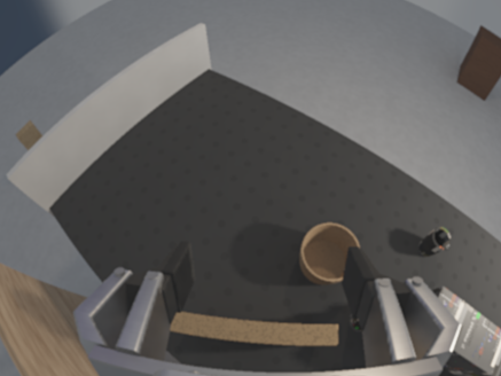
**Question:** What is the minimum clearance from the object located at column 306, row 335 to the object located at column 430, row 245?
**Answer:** Roughly 286 mm.

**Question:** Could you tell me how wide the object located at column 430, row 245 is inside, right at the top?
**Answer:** Roughly 42 mm.

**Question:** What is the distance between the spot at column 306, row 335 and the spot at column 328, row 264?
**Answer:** Roughly 219 mm.

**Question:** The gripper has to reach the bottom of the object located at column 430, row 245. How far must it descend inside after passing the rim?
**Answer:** Roughly 64 mm.

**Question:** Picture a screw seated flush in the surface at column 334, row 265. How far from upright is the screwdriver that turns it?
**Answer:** Roughly 0°.

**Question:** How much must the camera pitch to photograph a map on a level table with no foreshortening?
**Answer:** Roughly 30°.

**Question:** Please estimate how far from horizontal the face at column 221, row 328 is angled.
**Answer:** Roughly 0°.

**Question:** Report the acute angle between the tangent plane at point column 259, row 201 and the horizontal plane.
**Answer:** Roughly 0°.

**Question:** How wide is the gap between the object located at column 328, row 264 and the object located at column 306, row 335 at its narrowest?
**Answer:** Roughly 80 mm.

